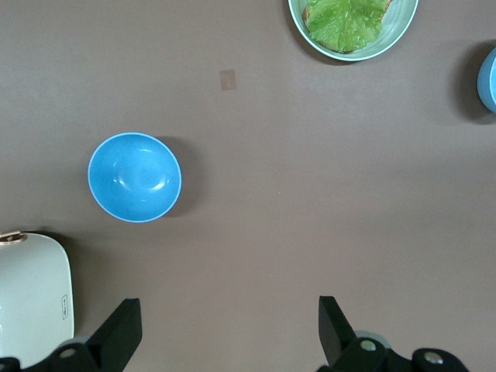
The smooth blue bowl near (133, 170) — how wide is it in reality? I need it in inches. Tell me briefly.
About 5 inches across.
